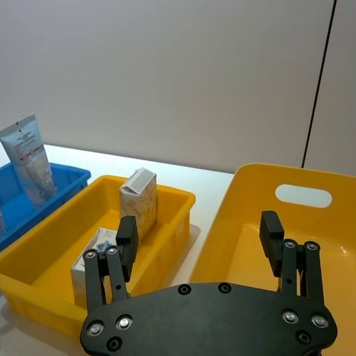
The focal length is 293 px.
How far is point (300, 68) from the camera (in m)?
0.509
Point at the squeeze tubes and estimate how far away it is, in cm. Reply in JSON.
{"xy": [26, 153], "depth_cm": 45.4}
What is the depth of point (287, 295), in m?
0.116
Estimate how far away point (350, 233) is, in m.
0.438
